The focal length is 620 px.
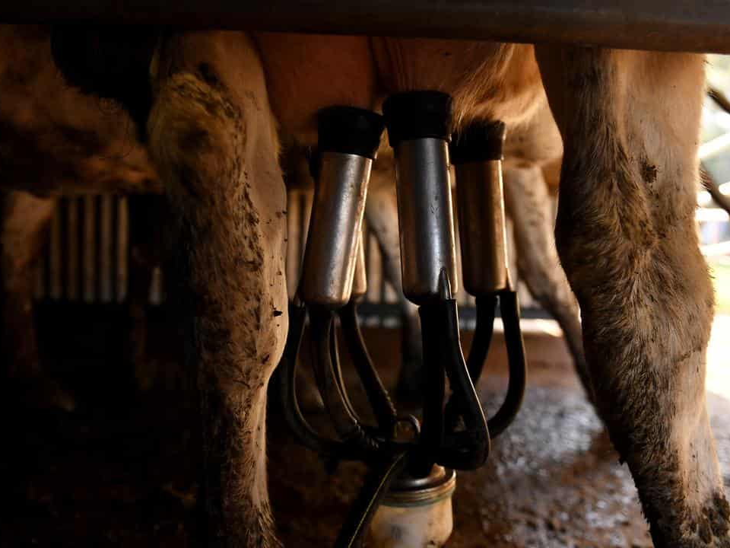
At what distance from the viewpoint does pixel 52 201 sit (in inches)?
132

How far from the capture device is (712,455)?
1123mm

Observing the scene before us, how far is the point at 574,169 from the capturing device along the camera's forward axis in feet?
3.45

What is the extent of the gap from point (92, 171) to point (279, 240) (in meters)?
1.59

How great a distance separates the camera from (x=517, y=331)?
1383 mm

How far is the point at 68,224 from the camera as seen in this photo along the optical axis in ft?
20.2

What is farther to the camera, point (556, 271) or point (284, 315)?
point (556, 271)

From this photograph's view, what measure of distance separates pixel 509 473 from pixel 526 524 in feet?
1.14

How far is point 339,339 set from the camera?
12.8 ft

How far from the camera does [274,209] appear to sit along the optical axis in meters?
1.19

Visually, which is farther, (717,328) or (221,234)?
(717,328)

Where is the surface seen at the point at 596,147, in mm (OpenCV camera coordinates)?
(390, -213, 1027)

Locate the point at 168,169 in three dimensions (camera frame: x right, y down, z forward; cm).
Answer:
(-36, -19, 115)

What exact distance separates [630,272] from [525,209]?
1.61 m

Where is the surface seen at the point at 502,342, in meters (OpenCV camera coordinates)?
(1.05, 0.52, 4.69)

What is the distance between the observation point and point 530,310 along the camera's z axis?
218 inches

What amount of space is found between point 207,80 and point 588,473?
5.59 feet

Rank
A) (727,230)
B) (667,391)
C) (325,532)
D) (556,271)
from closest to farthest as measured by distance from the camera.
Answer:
(667,391)
(325,532)
(556,271)
(727,230)

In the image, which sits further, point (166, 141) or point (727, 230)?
point (727, 230)

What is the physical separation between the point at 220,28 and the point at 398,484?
0.89 metres

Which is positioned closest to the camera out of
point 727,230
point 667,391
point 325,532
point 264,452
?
point 667,391

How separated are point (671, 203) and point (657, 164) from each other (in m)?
0.08

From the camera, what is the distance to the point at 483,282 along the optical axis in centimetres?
133
